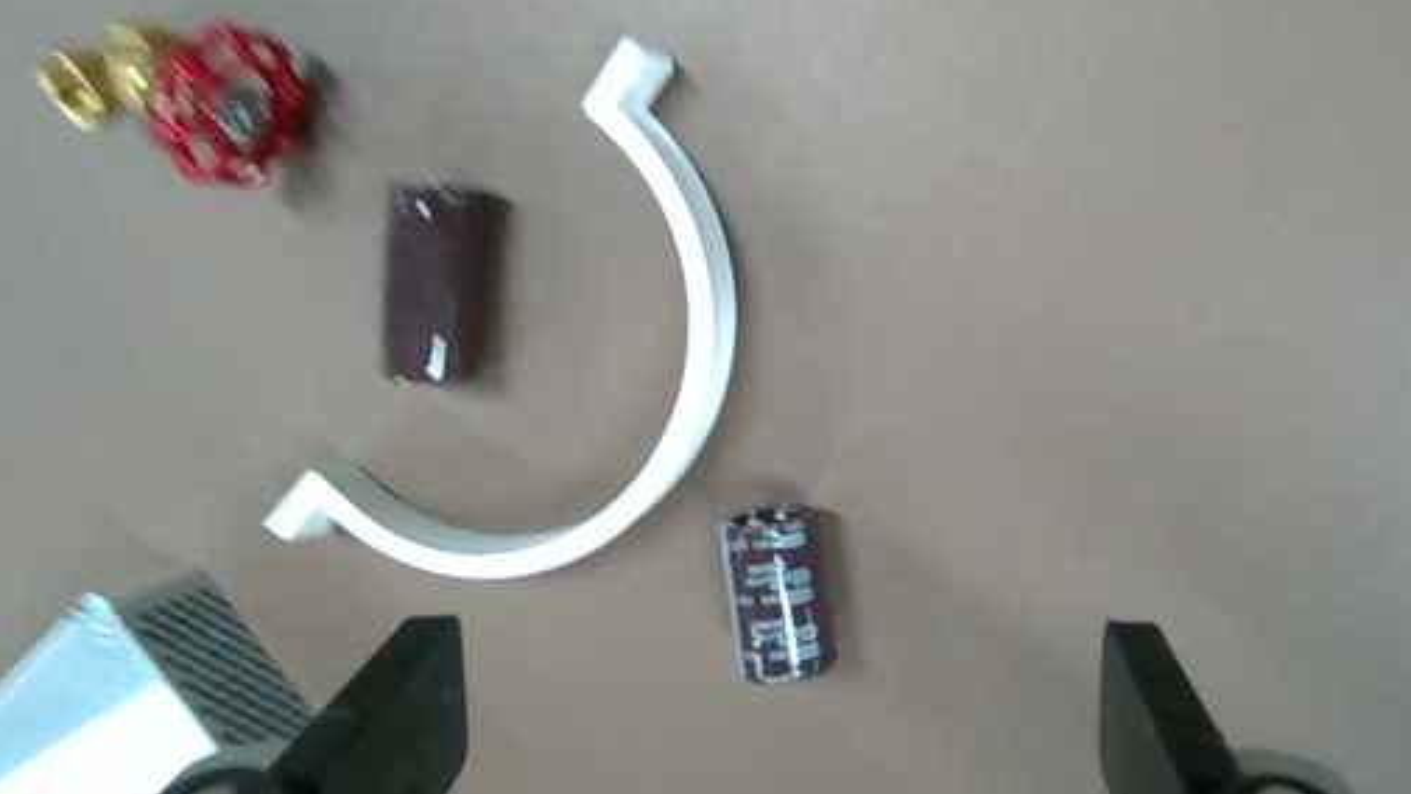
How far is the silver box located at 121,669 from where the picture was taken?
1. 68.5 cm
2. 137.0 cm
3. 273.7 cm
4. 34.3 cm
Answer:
4
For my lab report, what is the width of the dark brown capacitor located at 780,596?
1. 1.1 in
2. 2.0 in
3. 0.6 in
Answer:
1
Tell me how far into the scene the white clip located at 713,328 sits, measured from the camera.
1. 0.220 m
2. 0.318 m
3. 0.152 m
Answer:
2
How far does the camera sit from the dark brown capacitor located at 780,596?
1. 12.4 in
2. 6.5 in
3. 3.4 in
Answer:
1
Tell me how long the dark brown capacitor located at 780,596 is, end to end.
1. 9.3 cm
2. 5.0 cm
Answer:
2
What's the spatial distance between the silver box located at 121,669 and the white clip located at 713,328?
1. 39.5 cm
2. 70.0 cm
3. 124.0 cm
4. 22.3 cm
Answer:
4
